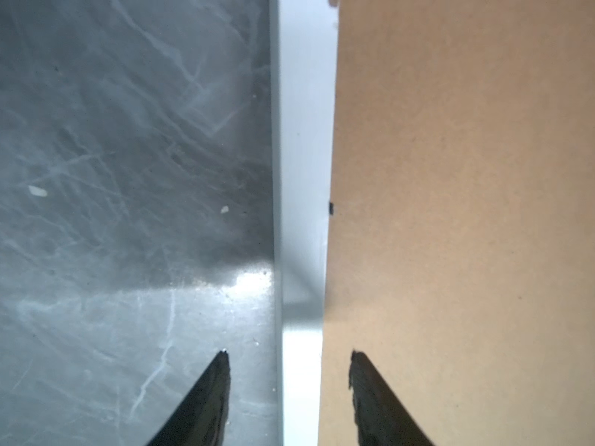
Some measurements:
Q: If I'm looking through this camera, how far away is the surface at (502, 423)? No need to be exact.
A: 6 inches.
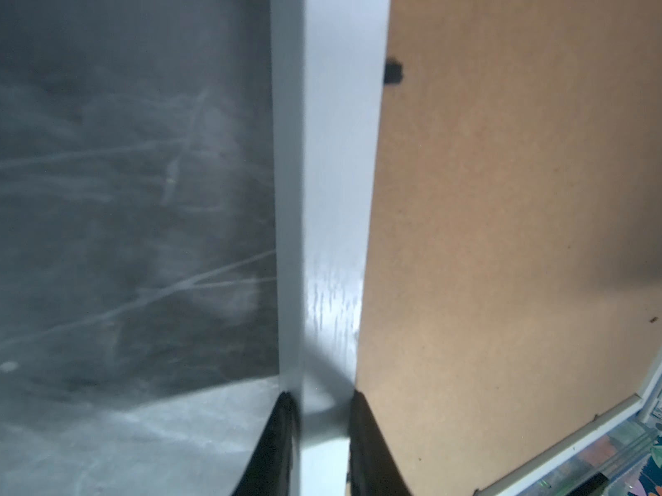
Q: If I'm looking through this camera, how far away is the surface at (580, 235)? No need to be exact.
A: 5 inches.
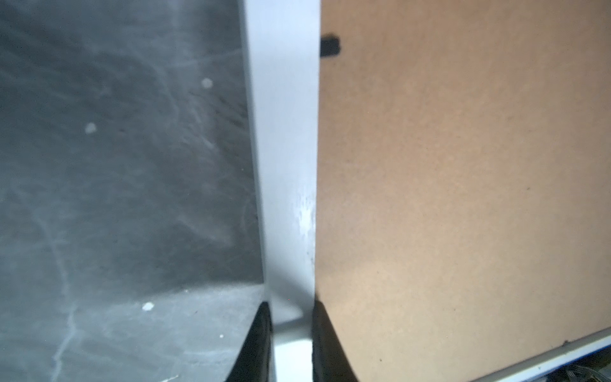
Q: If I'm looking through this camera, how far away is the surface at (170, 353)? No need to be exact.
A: 4 inches.
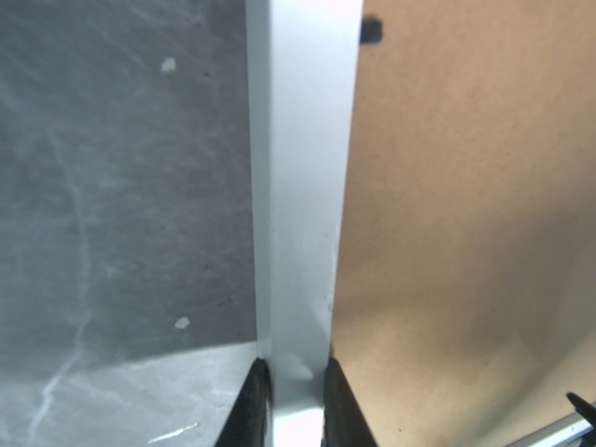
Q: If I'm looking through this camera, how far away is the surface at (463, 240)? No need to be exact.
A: 4 inches.
